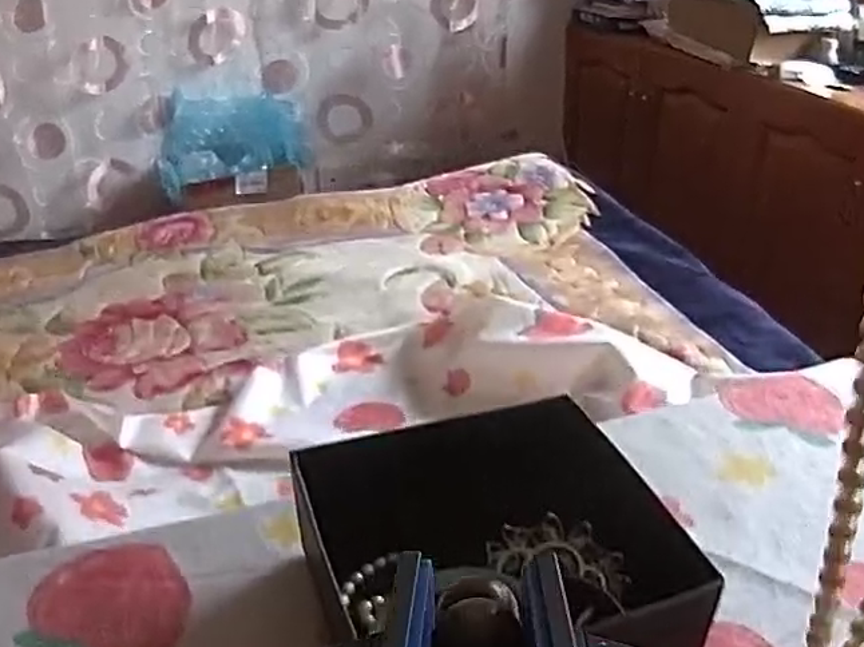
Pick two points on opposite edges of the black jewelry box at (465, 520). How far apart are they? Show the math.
Real size: about 16.5 cm
Edges: (294, 495), (705, 555)
Size in the image = sqrt((705 - 294)^2 + (555 - 495)^2) = 415 px
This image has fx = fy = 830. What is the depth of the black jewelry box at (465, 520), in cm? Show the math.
Depth = focal length * real size / size in the image = 830 * 16.5 / 415 = 33.0 cm
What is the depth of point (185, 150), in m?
1.93
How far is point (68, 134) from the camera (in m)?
1.80
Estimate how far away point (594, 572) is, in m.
0.33
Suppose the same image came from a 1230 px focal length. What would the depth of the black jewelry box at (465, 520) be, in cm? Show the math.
Depth = focal length * real size / size in the image = 1230 * 16.5 / 415 = 48.9 cm
